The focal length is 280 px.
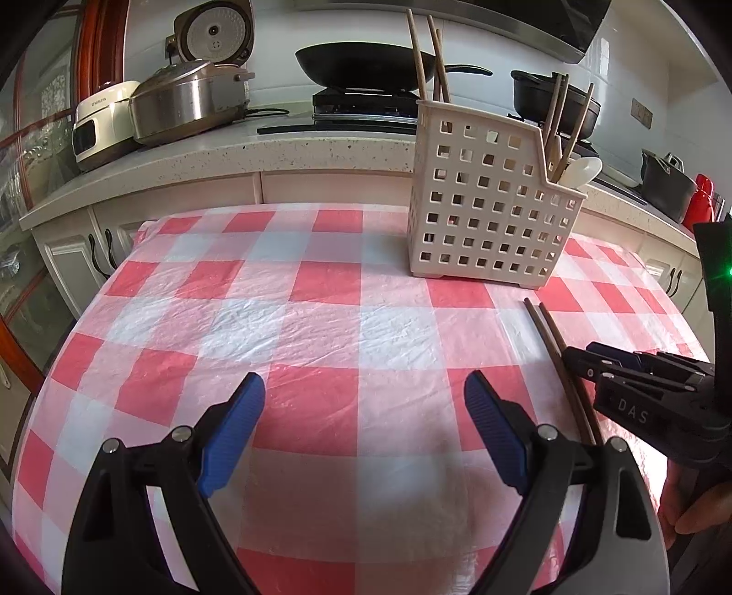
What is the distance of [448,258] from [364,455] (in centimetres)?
17.0

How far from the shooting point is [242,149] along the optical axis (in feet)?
0.94

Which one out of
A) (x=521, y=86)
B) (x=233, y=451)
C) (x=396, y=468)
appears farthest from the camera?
(x=521, y=86)

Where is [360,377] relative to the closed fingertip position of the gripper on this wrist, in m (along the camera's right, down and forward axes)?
(-0.002, 0.012, 0.039)

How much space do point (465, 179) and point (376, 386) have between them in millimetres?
157

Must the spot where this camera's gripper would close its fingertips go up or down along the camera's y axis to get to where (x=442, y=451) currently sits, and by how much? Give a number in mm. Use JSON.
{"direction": "down", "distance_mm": 46}

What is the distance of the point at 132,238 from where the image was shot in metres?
0.38

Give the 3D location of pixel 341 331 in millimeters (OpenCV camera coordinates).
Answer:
(-17, 21, 197)

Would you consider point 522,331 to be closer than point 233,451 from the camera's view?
No

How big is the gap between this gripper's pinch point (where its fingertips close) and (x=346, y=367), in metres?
0.04

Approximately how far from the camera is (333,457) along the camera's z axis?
13.0 cm

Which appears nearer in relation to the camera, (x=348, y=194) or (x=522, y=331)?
(x=522, y=331)

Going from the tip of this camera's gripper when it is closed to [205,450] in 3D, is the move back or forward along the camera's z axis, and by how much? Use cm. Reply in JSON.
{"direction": "back", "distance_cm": 6.5}

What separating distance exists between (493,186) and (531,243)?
0.07 metres

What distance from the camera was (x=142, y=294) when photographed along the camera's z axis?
21.5 centimetres

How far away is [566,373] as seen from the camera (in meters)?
0.17

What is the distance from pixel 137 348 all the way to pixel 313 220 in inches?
9.35

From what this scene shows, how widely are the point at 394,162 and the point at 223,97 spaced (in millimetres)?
512

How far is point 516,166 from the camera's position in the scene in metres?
0.17

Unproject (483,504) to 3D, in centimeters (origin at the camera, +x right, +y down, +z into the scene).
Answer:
(6.1, 10.4, 10.8)

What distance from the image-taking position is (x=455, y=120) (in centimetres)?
15.4

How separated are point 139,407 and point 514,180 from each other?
310 millimetres

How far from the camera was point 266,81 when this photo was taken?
65.6 cm

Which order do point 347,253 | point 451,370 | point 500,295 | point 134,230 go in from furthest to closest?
point 134,230 > point 347,253 > point 500,295 > point 451,370

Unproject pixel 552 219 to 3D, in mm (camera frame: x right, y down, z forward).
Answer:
(159, -70, 193)

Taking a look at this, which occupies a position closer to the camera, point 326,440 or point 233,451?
point 233,451

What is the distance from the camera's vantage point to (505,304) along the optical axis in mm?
227
